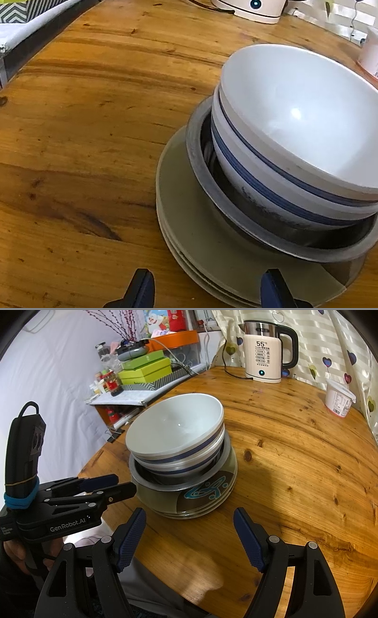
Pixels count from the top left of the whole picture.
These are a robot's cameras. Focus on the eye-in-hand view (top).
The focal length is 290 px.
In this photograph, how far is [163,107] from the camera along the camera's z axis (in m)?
0.263

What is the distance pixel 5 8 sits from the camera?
0.347 m

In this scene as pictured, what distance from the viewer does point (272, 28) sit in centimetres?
50.6

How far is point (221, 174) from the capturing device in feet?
0.447

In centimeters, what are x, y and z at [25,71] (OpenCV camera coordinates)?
(-17.9, -9.8, 27.4)

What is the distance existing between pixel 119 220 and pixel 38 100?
0.501 ft

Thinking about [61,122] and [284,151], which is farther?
[61,122]

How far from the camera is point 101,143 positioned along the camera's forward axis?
22.0cm

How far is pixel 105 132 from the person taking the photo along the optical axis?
22.9cm

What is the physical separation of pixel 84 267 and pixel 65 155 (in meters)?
0.091

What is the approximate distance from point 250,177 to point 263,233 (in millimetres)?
25

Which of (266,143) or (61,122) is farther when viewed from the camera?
(61,122)

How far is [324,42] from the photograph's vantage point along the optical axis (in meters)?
0.552

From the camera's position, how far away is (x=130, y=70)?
298mm

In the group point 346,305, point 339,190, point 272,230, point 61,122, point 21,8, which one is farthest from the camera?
point 21,8

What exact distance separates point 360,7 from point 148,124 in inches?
28.98

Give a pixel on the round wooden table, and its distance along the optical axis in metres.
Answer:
[44,170], 0.193 metres

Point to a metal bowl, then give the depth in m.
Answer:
(300, 248), 0.112 m

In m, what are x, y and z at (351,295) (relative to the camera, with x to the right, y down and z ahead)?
(0.119, 0.098, 0.166)
